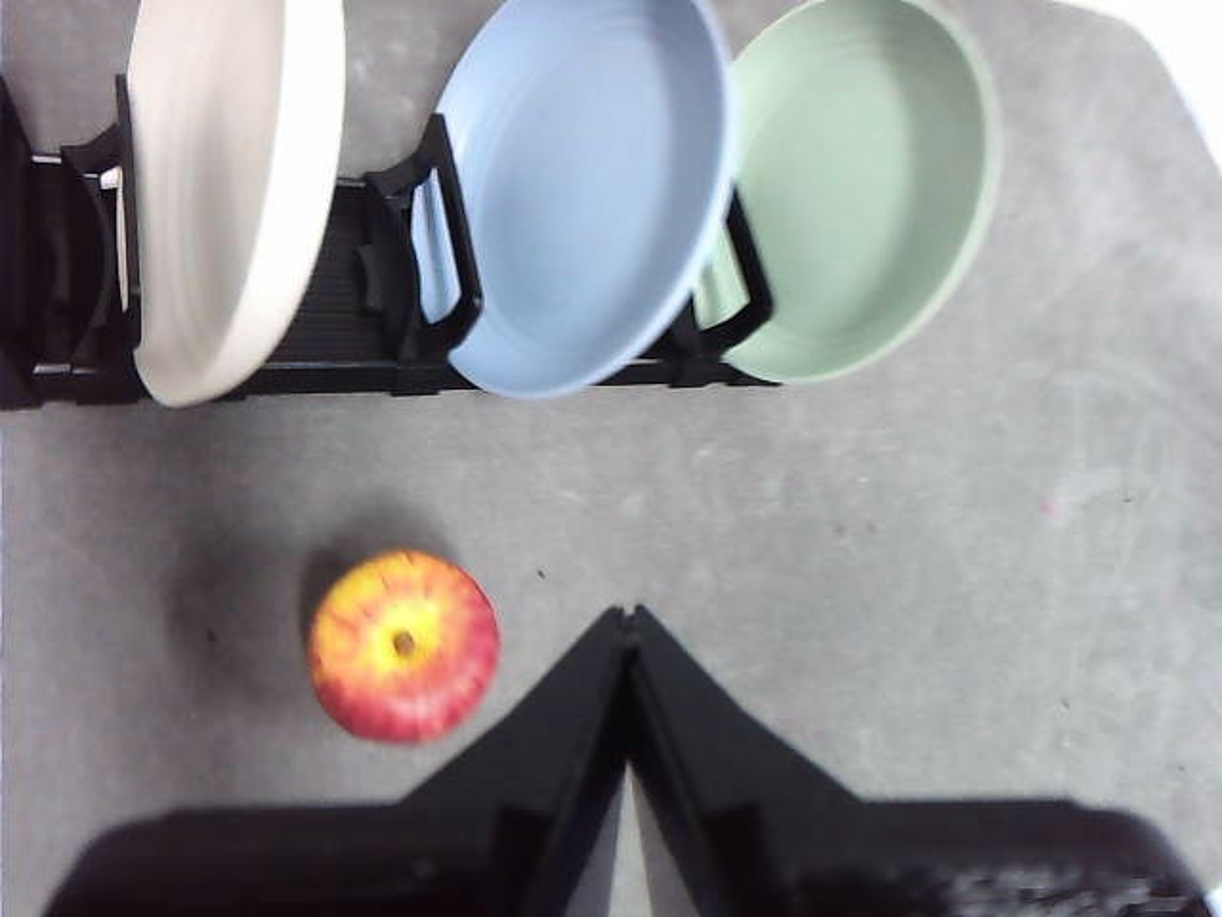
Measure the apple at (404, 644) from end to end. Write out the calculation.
True span: about 7.0 cm
Endpoints: (404, 551), (404, 740)
Span in pixels = 740 - 551 = 189 px
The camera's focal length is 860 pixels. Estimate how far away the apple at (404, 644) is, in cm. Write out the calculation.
Distance from the camera = focal length * true span / span in pixels = 860 * 7.0 / 189 = 31.9 cm
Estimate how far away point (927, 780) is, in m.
0.466
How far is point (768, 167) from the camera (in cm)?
49.3
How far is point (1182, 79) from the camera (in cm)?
92.2
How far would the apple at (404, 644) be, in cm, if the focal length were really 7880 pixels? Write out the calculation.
Distance from the camera = focal length * true span / span in pixels = 7880 * 7.0 / 189 = 291.9 cm
